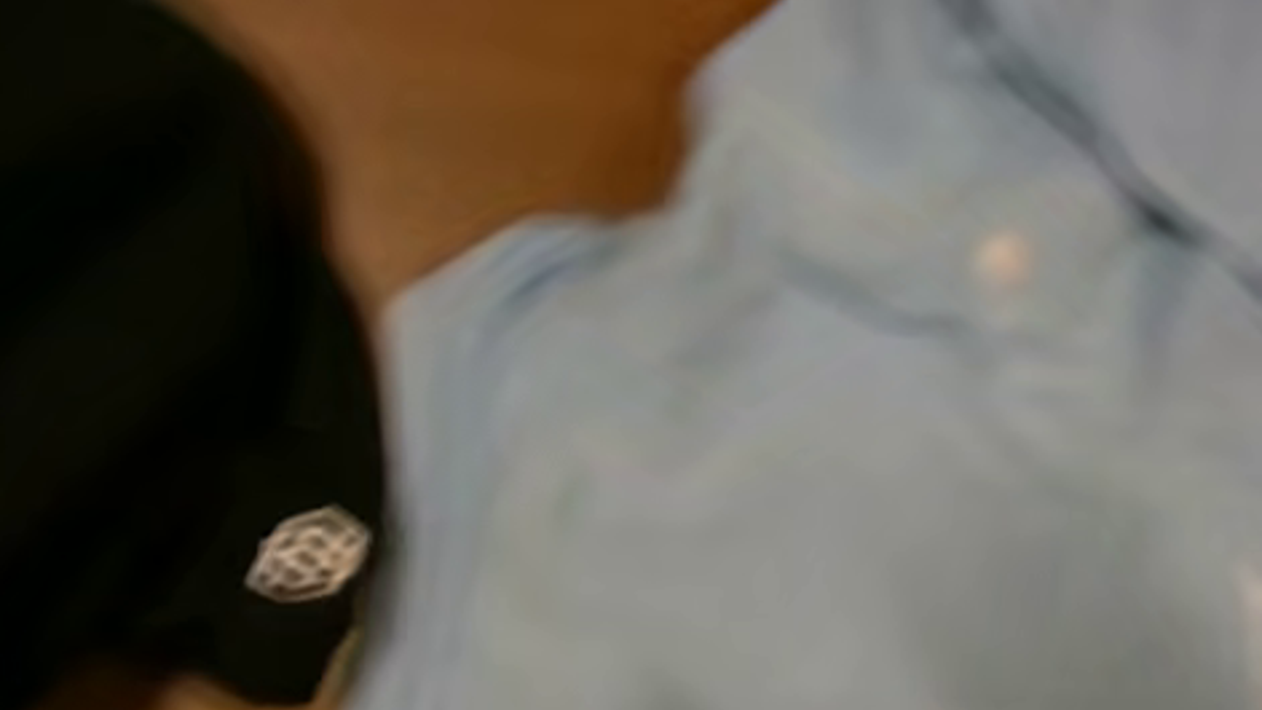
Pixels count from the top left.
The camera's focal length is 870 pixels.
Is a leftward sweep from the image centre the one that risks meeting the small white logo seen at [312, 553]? Yes.
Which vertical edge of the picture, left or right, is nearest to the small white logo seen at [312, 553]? Left.
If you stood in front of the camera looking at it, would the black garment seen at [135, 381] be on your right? Yes.
